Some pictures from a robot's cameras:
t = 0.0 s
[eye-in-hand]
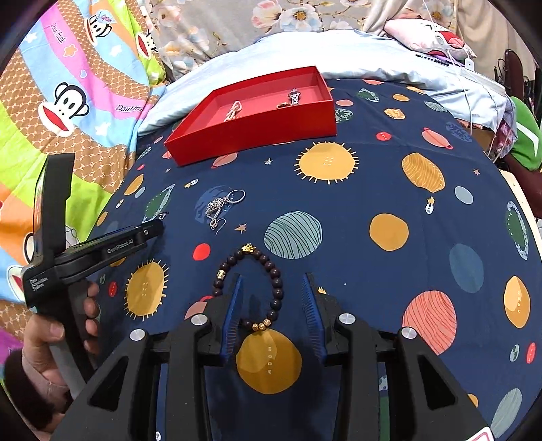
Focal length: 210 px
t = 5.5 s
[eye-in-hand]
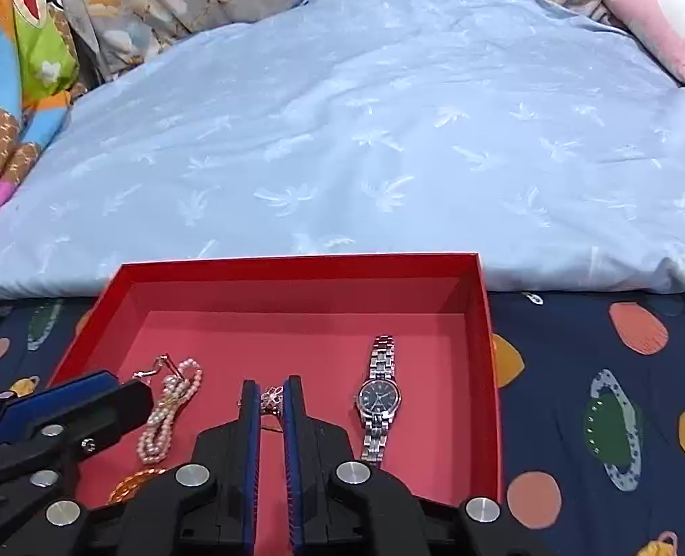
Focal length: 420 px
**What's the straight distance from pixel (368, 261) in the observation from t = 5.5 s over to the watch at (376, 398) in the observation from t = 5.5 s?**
7.7 cm

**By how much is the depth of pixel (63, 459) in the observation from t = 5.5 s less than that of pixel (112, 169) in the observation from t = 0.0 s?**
33.7 cm

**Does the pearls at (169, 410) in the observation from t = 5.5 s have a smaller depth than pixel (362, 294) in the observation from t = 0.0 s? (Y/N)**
N

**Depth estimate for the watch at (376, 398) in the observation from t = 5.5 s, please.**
21.4 cm

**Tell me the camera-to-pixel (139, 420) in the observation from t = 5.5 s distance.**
13.4 cm

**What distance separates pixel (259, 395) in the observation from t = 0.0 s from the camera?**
10.7 cm

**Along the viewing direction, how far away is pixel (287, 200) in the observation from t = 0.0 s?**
19.9 cm

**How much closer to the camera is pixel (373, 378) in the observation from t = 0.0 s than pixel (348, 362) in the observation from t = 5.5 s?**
19.8 cm

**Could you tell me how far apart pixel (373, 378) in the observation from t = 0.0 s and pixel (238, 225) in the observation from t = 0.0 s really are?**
17.0 cm

